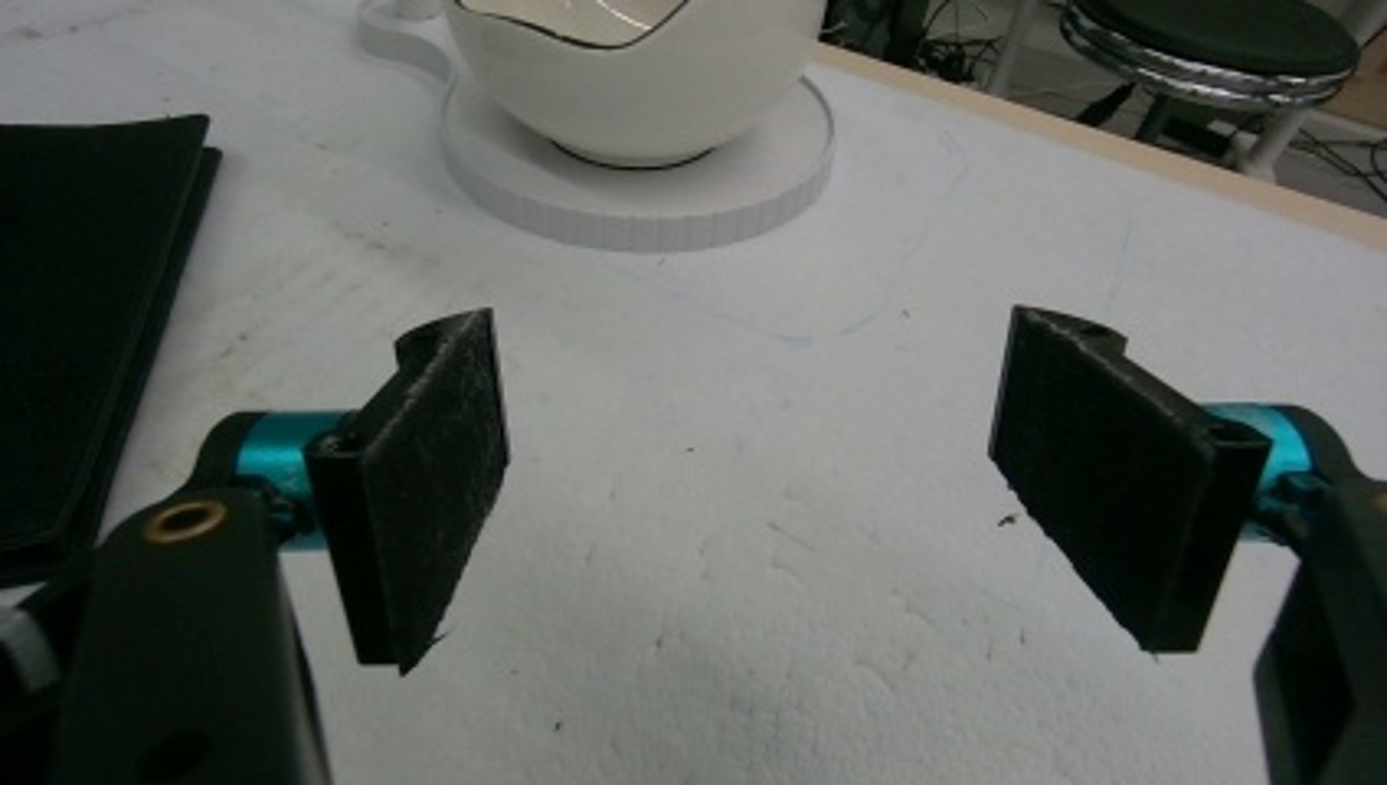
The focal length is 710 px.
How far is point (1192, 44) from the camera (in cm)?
78.9
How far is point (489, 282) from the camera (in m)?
0.24
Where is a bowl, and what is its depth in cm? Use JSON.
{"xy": [632, 63], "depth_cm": 21.3}
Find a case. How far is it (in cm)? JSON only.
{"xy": [83, 296], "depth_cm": 20.7}
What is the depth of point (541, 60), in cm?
21.8
